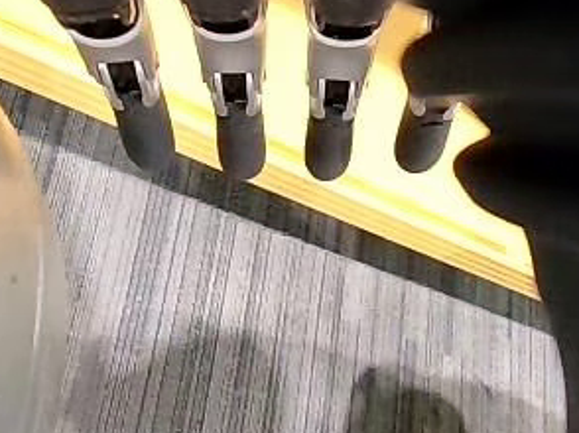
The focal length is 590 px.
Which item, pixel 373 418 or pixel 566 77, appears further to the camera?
pixel 373 418

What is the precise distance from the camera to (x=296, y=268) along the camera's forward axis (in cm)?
68.4

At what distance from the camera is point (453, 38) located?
0.215ft

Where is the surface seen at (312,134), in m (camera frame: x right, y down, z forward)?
(0.006, -0.021, 0.155)

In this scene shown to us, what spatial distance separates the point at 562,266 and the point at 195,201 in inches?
23.46

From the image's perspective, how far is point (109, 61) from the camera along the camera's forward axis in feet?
0.44

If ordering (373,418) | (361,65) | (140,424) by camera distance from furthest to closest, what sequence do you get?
(373,418), (140,424), (361,65)

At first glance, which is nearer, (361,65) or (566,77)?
(566,77)

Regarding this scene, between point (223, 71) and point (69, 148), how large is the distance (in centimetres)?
48.3

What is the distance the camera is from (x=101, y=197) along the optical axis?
0.58 metres

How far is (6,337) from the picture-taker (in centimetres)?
9.6

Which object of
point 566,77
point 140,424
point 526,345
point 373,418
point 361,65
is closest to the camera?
point 566,77

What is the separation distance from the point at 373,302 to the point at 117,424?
0.34 m

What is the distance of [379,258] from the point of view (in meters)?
0.76

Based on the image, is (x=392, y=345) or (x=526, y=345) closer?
(x=392, y=345)

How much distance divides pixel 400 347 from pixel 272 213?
236mm

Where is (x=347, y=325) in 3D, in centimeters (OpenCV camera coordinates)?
(7.0, 13.1, 69.9)

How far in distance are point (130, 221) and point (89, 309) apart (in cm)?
9.8

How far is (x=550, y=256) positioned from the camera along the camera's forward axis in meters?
0.06

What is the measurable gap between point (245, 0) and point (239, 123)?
49 millimetres

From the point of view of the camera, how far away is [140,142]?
16.1 centimetres

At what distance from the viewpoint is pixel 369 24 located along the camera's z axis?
11.8 centimetres

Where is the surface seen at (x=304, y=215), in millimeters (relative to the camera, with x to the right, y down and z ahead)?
(18, 0, 712)
